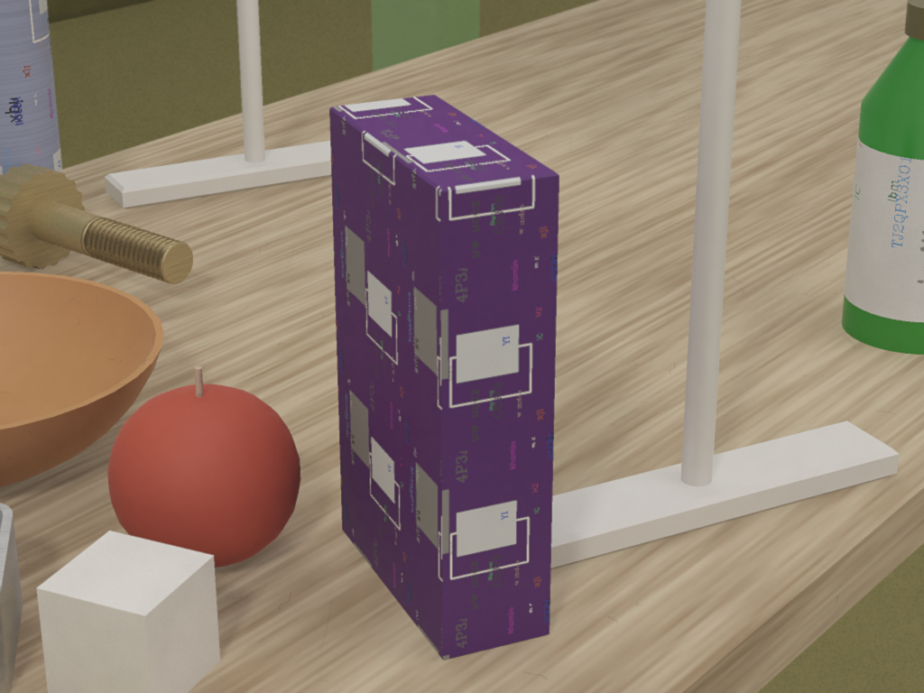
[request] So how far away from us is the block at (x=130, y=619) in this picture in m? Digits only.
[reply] 0.524
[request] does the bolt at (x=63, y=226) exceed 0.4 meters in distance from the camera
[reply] Yep
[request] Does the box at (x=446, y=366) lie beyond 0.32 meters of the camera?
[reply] Yep
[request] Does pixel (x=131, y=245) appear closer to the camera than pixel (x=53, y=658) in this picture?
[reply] Nope
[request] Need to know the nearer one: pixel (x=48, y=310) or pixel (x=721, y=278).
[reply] pixel (x=721, y=278)
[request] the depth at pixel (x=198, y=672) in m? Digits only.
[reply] 0.556
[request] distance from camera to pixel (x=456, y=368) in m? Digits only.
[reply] 0.529
